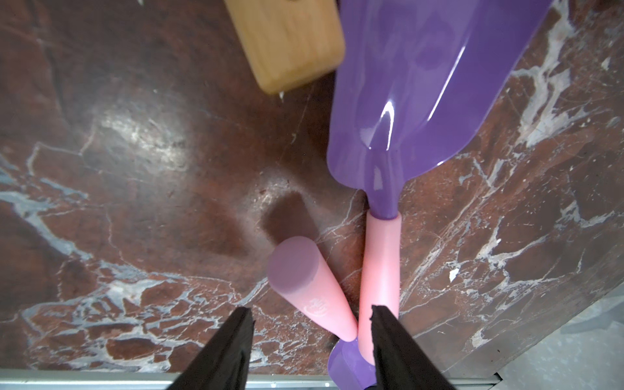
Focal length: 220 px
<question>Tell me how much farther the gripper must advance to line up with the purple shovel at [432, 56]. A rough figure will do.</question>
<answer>2 centimetres</answer>
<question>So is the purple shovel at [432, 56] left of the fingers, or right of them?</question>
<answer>Right</answer>
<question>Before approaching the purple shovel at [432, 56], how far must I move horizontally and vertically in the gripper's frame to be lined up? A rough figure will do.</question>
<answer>4 centimetres right and 9 centimetres up</answer>
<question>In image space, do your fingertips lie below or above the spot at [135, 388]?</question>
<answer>Above</answer>
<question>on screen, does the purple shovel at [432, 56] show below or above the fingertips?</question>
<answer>Above</answer>
